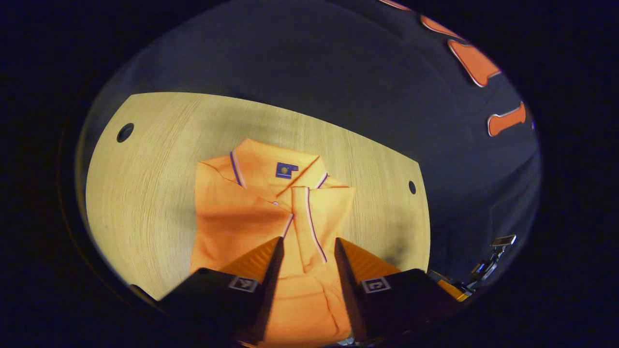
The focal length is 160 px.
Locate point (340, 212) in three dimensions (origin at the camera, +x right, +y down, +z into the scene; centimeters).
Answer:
(5.8, 7.7, 28.2)

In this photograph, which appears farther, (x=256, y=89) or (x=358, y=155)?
(x=358, y=155)

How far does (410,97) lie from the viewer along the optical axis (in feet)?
0.767

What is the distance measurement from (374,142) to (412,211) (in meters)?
0.291

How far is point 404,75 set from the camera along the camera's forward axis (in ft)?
0.599

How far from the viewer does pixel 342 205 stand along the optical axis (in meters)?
0.289

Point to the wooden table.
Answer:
(145, 193)

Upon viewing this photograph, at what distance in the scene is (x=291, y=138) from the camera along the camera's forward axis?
1.045 ft

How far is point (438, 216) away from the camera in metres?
0.672

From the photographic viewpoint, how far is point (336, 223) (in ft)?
0.890

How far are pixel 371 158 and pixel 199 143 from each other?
1.396 feet

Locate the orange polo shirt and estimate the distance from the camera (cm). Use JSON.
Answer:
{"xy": [232, 227], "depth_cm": 20.0}

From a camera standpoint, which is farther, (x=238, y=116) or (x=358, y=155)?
(x=358, y=155)

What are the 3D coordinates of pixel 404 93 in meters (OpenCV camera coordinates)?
(0.192, -0.193, 0.226)

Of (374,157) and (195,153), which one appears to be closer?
(195,153)

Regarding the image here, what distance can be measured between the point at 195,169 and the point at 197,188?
39 millimetres

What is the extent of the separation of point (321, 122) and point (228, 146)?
0.792 feet

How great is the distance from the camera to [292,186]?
26.6 centimetres

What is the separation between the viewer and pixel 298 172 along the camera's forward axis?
11.27 inches
